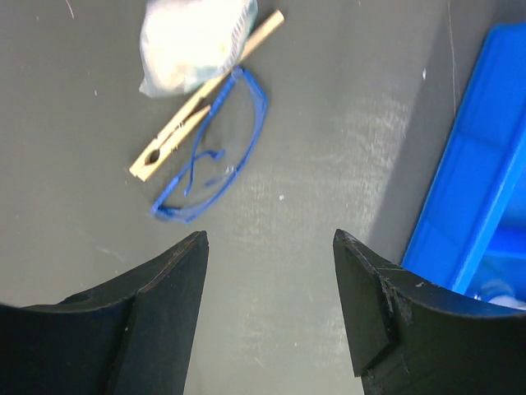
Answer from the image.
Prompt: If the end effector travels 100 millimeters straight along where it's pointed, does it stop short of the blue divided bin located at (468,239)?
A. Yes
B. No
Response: B. No

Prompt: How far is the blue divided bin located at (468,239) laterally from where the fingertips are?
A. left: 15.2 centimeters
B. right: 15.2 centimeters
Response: B. right: 15.2 centimeters

